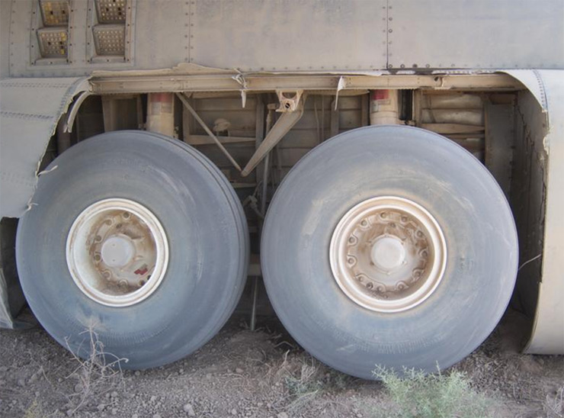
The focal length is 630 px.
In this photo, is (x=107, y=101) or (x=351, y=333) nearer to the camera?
(x=351, y=333)

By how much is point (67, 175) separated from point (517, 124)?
271 cm

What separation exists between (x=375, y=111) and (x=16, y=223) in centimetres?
232

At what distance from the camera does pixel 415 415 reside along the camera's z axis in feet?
9.32

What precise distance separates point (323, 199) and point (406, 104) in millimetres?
1068

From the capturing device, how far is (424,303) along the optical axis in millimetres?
3320

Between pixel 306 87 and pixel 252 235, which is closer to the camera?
pixel 306 87

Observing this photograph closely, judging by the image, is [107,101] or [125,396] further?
[107,101]

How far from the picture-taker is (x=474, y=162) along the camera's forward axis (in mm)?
3357

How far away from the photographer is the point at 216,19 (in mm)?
3506

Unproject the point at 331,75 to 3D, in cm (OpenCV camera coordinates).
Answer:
(26, -72, 338)

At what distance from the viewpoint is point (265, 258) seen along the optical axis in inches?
137

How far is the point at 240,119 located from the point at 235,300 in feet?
4.39

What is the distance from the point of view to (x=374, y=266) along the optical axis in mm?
3434

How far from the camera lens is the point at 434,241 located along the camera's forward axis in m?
3.32

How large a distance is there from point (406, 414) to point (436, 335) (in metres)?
0.61

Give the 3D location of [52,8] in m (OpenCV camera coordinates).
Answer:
(-1.35, -1.18, 3.70)

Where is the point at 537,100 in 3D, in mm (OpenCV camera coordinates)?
(1289, -548, 3182)

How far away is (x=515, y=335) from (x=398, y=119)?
1.49 m

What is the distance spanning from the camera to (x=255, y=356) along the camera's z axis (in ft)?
12.5

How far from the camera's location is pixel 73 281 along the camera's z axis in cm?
360
